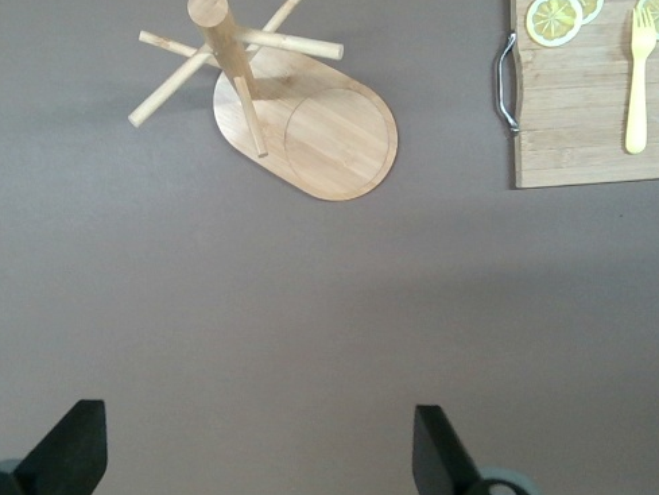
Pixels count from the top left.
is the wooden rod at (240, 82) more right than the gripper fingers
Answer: No
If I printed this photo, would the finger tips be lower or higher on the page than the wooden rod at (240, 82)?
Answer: In the photo, the finger tips appear lower than the wooden rod at (240, 82).
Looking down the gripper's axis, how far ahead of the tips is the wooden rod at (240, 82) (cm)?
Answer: That'd be 31.3 cm.
